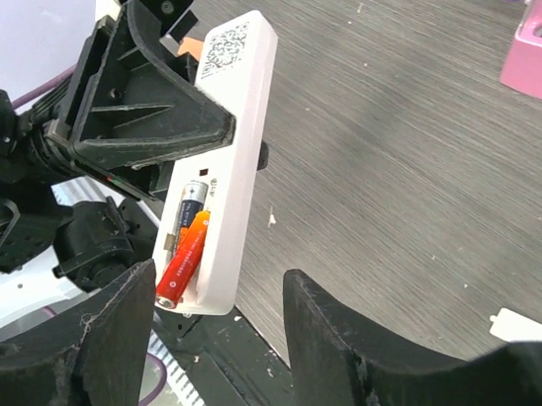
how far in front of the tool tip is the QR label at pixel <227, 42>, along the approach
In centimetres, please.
12.3
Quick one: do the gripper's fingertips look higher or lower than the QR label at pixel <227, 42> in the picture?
lower
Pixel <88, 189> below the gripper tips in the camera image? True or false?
false
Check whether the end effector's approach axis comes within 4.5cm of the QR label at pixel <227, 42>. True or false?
true
